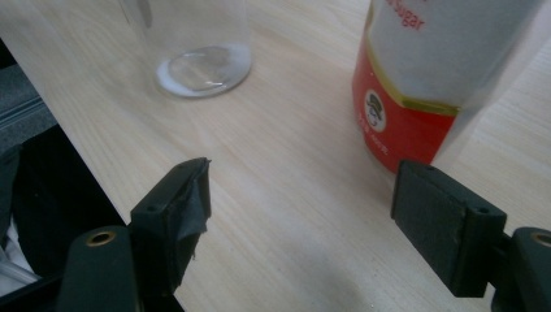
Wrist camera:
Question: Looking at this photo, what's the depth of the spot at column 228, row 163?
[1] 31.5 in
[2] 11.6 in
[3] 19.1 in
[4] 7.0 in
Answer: 4

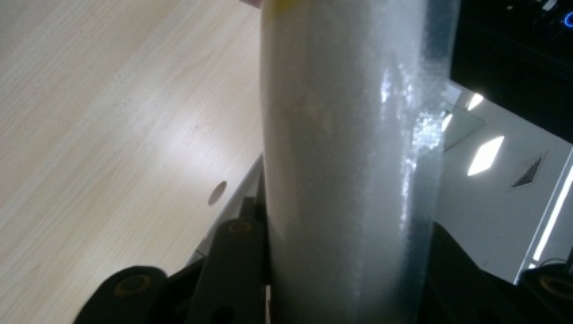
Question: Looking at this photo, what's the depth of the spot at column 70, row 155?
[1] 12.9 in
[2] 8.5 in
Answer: 2

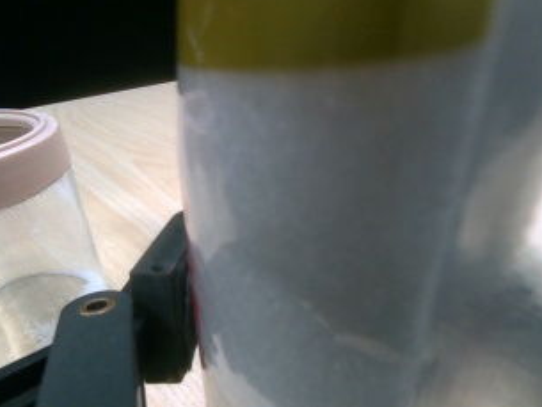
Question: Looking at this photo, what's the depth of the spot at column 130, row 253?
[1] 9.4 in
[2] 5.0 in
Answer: 1

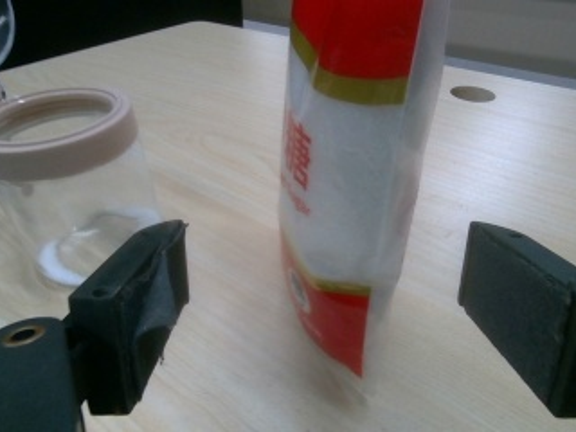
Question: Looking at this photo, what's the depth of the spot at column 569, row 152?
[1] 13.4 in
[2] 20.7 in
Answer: 1

